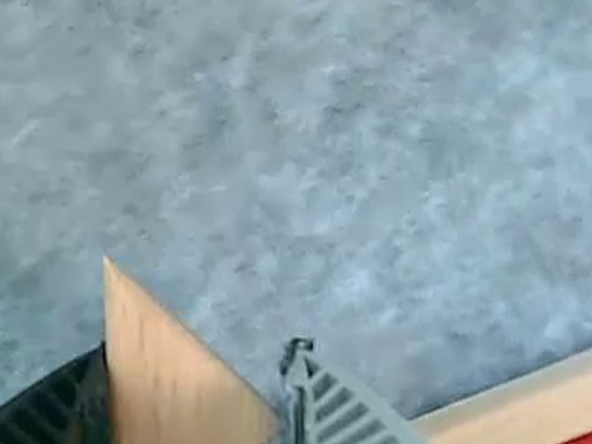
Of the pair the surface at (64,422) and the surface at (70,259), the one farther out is the surface at (70,259).
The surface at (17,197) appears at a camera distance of 6 in.
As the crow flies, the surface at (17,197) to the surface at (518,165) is 4 in.
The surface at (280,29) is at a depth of 6 in.
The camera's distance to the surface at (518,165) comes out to 6 in.
